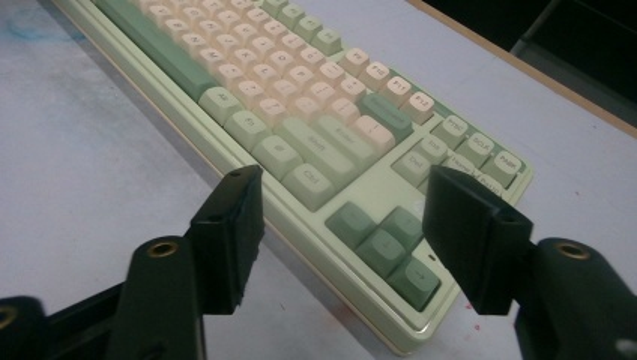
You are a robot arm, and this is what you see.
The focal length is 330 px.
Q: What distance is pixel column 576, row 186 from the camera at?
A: 27cm
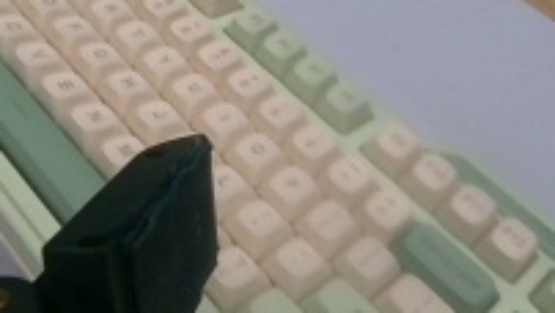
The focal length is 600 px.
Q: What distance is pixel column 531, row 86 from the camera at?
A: 35cm
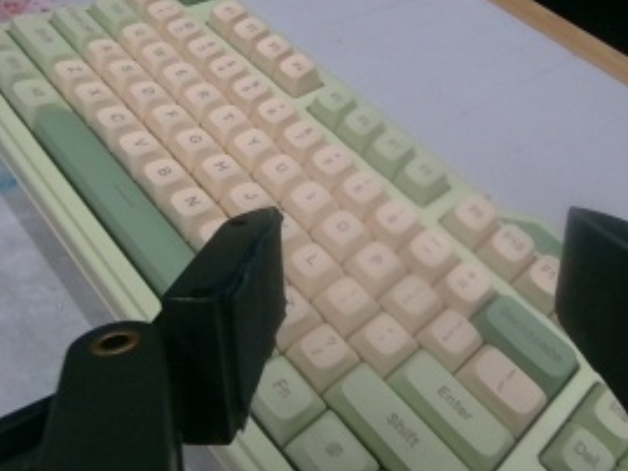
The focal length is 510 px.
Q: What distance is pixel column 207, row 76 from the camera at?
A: 25cm
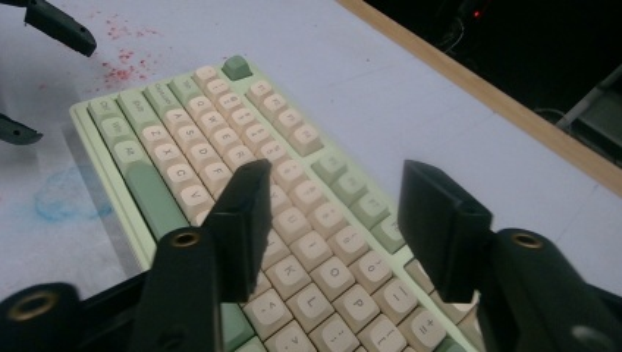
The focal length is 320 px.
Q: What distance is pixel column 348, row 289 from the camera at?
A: 16cm
